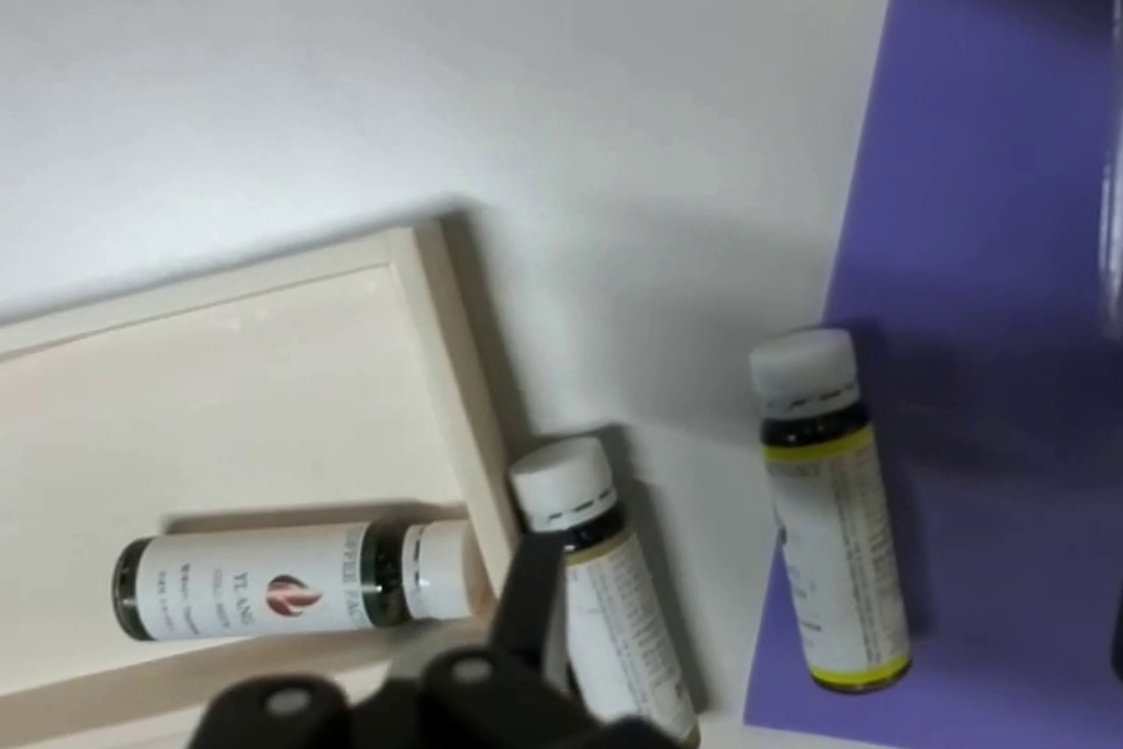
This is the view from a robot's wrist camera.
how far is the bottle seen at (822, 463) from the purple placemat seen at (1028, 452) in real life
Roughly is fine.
2 inches
